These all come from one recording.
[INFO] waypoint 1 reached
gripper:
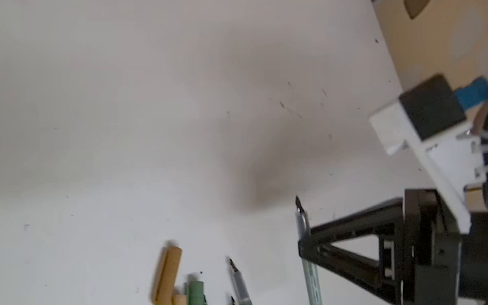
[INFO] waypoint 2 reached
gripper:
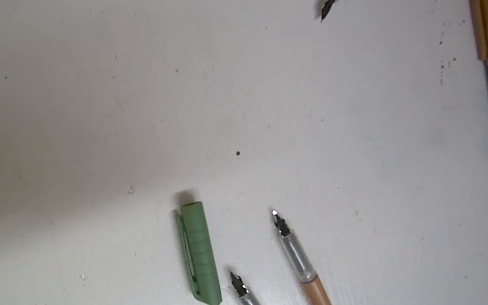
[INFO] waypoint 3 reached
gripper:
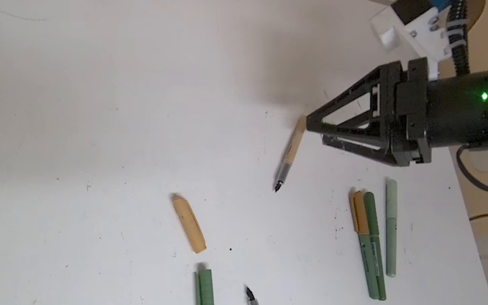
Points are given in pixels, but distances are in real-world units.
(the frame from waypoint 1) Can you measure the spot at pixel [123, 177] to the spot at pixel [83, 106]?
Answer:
Approx. 7cm
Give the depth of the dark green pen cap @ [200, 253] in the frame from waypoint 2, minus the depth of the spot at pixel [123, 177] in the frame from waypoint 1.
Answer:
-12cm
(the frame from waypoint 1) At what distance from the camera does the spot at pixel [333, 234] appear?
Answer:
Approx. 29cm
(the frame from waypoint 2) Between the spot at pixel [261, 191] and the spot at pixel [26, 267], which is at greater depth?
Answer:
The spot at pixel [261, 191]
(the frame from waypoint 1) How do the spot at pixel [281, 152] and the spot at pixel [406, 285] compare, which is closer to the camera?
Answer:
The spot at pixel [406, 285]
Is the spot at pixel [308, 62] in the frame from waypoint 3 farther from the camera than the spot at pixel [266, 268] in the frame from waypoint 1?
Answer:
Yes
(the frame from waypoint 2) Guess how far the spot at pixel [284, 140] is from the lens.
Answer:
Approx. 23cm
